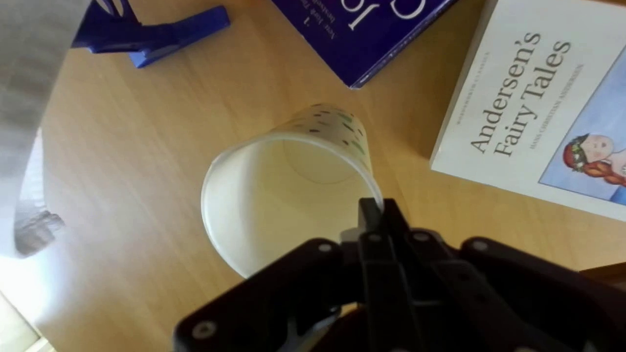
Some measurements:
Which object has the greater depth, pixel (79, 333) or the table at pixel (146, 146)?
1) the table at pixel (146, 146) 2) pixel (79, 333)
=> 2
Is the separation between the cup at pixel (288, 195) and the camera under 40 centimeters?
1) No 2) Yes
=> 2
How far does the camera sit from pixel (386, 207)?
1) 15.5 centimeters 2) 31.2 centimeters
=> 1
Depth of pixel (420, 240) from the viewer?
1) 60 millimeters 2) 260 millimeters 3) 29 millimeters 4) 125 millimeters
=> 4
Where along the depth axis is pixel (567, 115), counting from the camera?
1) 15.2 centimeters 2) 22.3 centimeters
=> 2
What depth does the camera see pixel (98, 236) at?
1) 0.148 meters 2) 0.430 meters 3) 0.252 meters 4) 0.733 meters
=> 2
